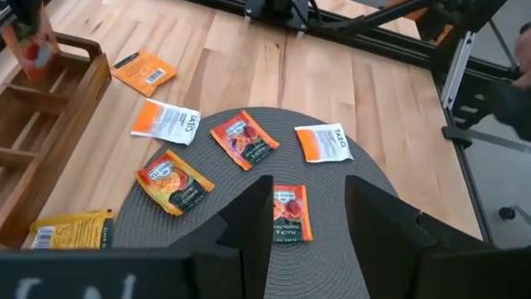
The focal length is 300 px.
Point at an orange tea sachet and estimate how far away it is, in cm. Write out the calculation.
Position in the image: (240, 135)
Endpoints: (228, 121), (262, 158)
Size in the image = √((262 - 228)² + (158 - 121)²) = 50 px
Physical size ≈ 7.3 cm
Distance from the camera = focal length × physical size / size in the image = 300 × 7.3 / 50 = 43.8 cm
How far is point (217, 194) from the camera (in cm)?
37.4
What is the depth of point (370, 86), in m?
0.575
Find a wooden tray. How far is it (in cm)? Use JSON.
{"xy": [36, 116], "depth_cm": 36.1}
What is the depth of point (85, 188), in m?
0.339
